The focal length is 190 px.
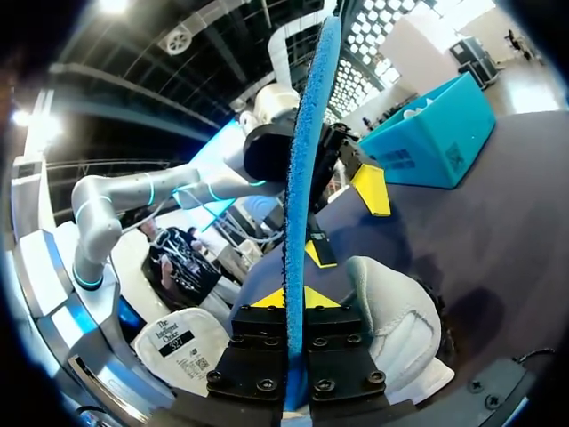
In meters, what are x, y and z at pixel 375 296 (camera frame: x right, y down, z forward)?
(0.040, 0.039, 0.083)

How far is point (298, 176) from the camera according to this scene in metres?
0.06

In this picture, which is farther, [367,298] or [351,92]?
[351,92]

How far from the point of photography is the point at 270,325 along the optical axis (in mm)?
73

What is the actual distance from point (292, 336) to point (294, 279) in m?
0.03

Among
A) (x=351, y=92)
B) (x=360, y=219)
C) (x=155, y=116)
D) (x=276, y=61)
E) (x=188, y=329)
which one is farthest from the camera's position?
(x=351, y=92)

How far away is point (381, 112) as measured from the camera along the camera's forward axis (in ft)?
18.56

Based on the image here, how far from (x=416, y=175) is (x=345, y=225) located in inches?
9.12

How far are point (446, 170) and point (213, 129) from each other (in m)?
6.87

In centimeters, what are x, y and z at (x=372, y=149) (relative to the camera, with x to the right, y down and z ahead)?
(19.3, -17.5, 42.7)

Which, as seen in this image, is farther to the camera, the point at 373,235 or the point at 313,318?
the point at 373,235

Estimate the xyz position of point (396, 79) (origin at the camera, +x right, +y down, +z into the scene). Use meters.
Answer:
(3.412, -4.750, 4.384)

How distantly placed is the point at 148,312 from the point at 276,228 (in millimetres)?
2380

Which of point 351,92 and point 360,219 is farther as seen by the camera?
point 351,92

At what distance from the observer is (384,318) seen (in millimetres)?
77

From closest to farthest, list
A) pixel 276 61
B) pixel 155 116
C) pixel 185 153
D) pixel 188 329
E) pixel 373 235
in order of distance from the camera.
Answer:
1. pixel 188 329
2. pixel 373 235
3. pixel 155 116
4. pixel 276 61
5. pixel 185 153

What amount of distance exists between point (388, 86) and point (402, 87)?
2.207 feet

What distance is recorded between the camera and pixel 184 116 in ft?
13.63

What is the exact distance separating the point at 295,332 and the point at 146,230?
184.4 cm

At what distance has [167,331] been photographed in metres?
0.10

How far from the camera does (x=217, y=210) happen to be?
1744 mm

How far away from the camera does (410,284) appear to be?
3.38 inches

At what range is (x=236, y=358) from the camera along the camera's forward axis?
0.181 ft
